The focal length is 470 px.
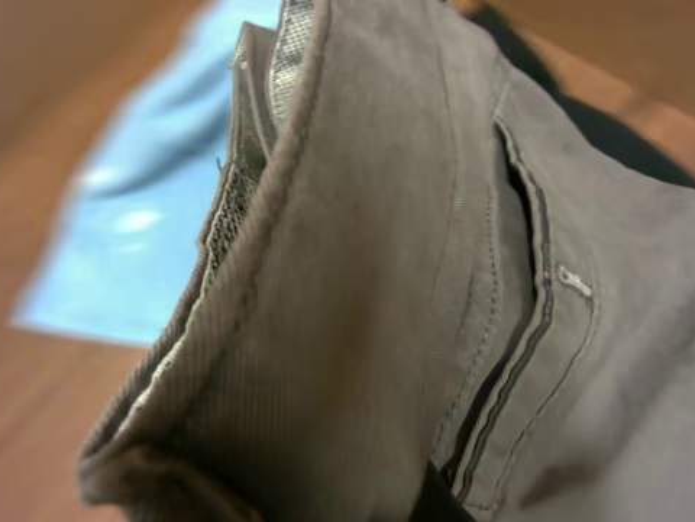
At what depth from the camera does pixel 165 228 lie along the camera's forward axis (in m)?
0.346

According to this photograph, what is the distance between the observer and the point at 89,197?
352mm

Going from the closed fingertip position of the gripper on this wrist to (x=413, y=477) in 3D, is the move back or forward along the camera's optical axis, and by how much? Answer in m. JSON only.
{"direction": "back", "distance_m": 0.032}

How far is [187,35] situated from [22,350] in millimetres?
286

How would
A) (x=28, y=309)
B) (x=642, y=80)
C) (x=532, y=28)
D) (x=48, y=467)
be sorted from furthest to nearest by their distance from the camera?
1. (x=532, y=28)
2. (x=642, y=80)
3. (x=28, y=309)
4. (x=48, y=467)

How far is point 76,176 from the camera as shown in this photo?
0.366m

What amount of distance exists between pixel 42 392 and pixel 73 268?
8.6cm

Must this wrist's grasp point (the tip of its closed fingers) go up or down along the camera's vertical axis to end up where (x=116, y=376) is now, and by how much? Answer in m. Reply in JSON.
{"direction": "down", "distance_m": 0.044}

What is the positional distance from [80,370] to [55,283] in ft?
0.218

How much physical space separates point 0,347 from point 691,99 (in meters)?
0.541

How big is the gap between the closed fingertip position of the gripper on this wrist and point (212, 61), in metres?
0.306

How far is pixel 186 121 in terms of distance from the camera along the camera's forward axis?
1.095ft

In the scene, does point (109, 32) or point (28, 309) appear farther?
point (109, 32)

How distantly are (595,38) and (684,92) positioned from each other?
0.258ft

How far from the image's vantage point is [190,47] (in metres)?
0.341

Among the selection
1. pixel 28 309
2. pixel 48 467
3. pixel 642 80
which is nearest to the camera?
pixel 48 467

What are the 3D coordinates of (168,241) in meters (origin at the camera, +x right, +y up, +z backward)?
(-0.131, 0.014, -0.343)

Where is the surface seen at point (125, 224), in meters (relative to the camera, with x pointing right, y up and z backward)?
(-0.165, 0.027, -0.347)

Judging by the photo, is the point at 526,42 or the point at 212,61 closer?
the point at 212,61

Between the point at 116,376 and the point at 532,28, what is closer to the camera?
the point at 116,376

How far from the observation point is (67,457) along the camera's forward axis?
0.302 metres

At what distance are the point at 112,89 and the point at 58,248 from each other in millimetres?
144

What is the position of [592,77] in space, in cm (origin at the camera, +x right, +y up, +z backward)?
(20.2, 15.1, -38.4)

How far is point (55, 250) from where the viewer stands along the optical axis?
0.346 m

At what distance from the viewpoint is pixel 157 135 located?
335 millimetres

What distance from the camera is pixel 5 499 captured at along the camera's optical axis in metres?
0.294

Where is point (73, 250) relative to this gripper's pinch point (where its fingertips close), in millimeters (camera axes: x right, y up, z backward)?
(-201, 42, -247)
